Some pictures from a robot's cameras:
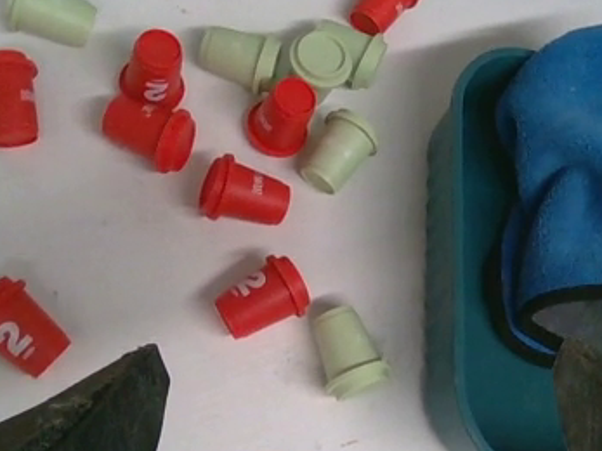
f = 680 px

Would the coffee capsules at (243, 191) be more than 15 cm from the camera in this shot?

Yes.

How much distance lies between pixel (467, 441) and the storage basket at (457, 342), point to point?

4.8 cm.

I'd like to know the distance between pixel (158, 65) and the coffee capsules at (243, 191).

7.9 cm.

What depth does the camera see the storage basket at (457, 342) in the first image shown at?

32.2 cm.

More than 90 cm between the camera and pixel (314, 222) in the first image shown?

No.

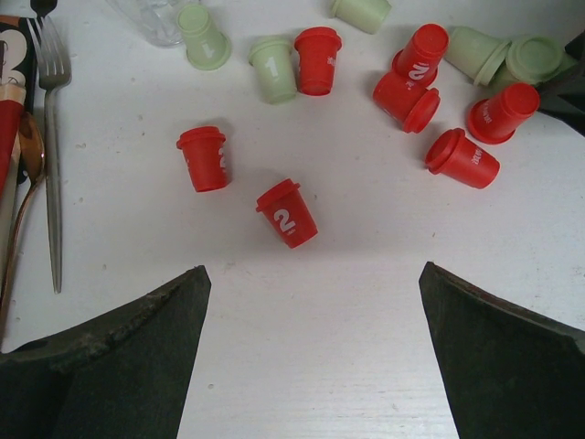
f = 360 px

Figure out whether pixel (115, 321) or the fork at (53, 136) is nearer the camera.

Pixel (115, 321).

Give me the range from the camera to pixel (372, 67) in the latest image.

29.2 cm.

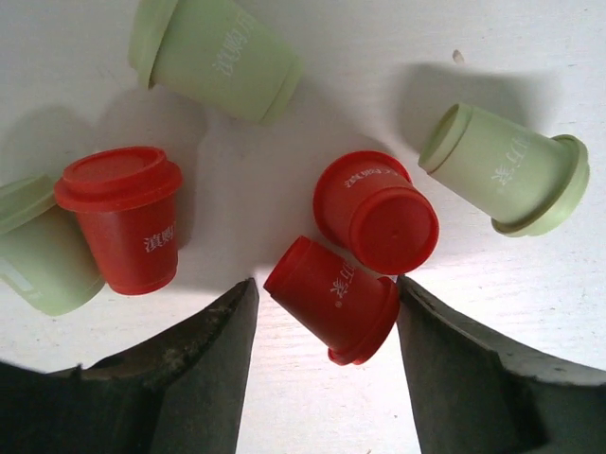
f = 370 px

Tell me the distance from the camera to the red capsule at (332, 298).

12.1 cm.

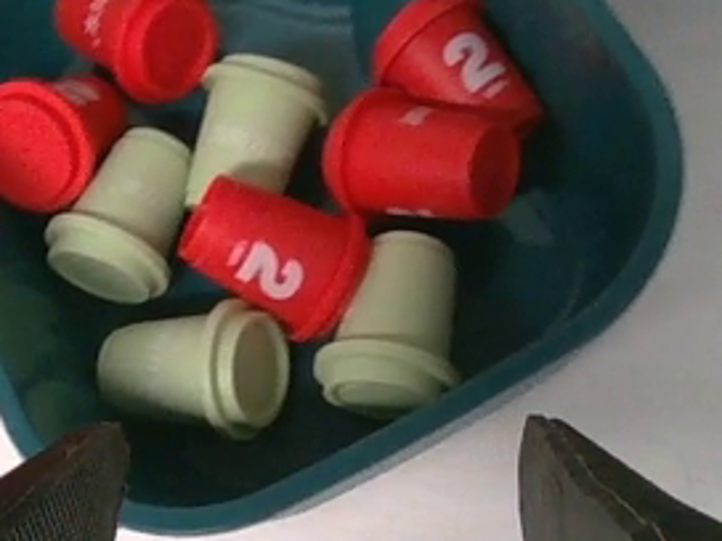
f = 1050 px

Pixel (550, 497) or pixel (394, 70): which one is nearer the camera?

Pixel (550, 497).

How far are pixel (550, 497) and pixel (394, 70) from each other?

17.7 cm.

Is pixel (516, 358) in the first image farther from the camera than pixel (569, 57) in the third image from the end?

Yes.

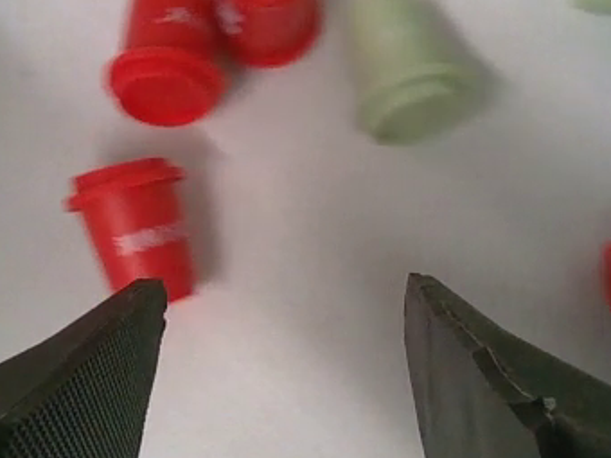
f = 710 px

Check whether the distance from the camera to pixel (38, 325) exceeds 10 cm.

Yes.

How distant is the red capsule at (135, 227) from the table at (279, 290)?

5.2 cm.

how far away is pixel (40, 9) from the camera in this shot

24.1 cm.

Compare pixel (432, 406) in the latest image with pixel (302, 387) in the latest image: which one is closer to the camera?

Pixel (432, 406) in the latest image.

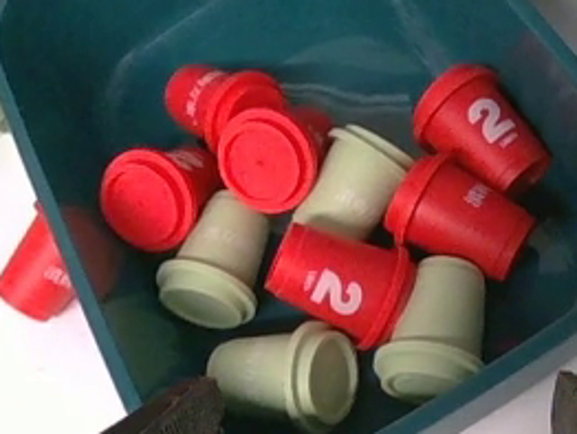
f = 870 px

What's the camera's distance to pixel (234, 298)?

29.9 cm.

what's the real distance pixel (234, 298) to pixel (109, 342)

5.3 cm.

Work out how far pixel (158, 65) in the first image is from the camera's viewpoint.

36.1 cm.

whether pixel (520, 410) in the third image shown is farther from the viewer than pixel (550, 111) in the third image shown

No.

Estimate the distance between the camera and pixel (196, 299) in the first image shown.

36.3 cm.

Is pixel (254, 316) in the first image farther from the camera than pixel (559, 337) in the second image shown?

Yes.

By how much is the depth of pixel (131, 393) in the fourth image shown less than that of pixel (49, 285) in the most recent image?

6.5 cm.

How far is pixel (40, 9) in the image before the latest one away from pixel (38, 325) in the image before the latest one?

10.9 cm.

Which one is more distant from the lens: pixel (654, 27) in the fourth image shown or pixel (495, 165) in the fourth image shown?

Pixel (654, 27) in the fourth image shown.

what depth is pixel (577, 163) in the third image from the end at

28.1 cm.

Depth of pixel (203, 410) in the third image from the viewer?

8.0 cm.

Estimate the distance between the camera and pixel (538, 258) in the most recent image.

29.0 cm.

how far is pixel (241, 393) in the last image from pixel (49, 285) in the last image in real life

9.5 cm.

